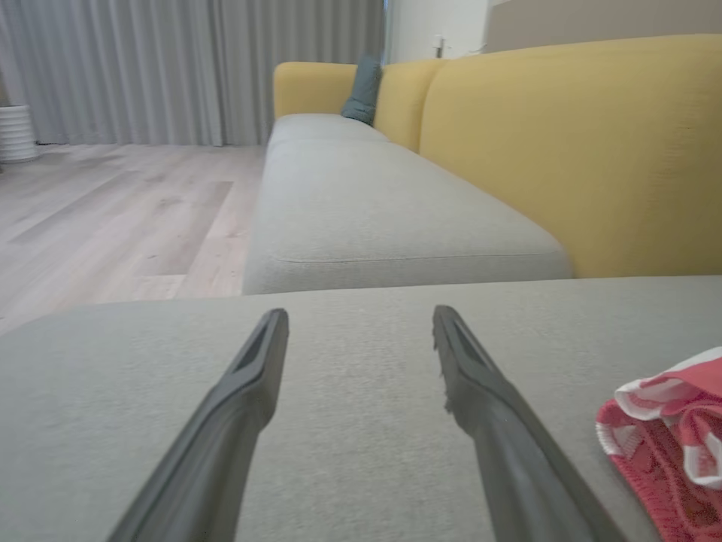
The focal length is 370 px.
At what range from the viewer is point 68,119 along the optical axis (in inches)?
122.22

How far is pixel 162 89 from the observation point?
3.143m

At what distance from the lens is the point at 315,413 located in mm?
234

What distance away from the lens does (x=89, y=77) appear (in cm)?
301.0

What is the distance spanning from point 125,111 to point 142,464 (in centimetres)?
383.7

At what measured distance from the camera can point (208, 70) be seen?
3103 millimetres

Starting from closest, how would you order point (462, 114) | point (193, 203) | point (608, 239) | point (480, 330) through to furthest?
1. point (480, 330)
2. point (608, 239)
3. point (462, 114)
4. point (193, 203)

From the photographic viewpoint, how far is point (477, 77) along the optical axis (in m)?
1.091

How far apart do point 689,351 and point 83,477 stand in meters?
0.450

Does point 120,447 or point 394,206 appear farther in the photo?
point 394,206

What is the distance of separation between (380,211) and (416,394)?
1.490ft

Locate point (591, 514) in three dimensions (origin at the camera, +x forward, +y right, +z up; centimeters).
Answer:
(5.1, 3.4, -3.6)

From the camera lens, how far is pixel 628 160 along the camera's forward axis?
1.902ft

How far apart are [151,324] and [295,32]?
11.563 ft

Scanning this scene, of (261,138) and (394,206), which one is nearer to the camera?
(394,206)

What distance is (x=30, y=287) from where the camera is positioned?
1058 millimetres

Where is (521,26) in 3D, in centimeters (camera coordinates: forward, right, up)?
(137.0, 59.3, 90.3)

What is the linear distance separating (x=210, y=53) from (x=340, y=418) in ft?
11.909

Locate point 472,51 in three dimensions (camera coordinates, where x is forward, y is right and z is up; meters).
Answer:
(1.737, 0.520, 1.023)

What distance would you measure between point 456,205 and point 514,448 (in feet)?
2.279

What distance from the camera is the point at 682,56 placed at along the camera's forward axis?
52.6cm

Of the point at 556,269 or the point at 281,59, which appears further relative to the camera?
the point at 281,59

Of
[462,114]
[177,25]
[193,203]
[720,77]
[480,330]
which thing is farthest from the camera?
[177,25]
